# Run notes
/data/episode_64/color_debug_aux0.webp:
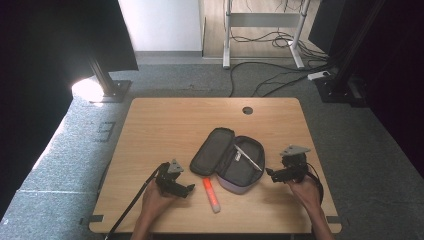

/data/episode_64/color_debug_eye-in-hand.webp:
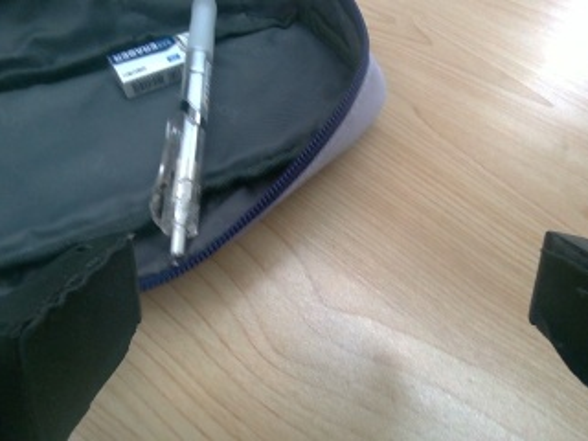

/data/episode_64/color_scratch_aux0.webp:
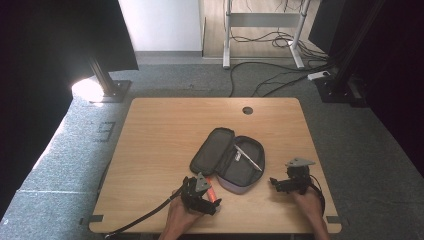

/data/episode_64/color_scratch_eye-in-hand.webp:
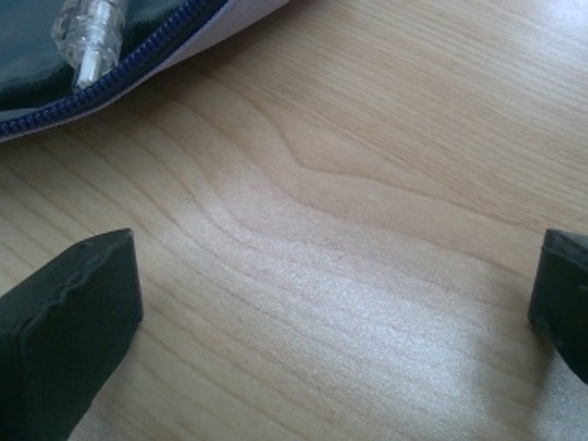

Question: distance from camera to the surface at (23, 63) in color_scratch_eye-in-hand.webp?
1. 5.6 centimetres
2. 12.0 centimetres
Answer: 2

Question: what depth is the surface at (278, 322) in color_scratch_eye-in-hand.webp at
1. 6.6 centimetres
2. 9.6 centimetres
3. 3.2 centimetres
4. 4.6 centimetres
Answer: 2

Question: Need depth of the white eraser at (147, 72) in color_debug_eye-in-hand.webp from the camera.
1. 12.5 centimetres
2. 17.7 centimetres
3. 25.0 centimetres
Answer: 2

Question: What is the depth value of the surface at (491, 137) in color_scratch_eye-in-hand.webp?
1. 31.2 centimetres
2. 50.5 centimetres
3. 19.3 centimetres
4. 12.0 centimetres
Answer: 4

